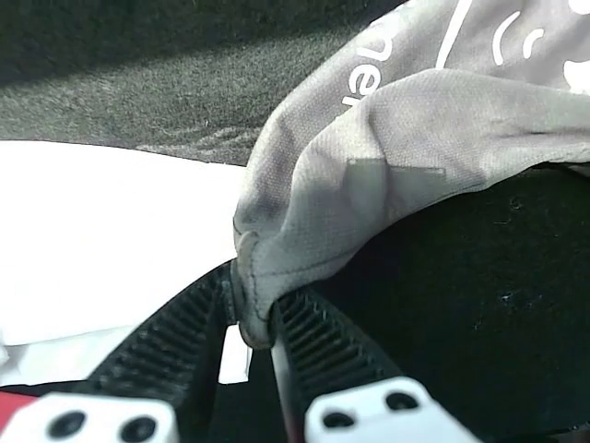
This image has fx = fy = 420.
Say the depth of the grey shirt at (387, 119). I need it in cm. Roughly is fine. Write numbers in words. Fifteen centimetres.
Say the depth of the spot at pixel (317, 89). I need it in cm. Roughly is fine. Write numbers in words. Sixteen centimetres.
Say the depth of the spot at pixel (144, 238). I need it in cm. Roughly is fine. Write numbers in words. Twenty-one centimetres.
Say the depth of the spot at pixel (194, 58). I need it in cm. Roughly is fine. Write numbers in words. Nineteen centimetres.
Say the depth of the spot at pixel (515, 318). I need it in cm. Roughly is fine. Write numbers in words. Twenty-four centimetres.
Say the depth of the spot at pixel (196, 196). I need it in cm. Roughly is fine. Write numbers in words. Twenty centimetres.
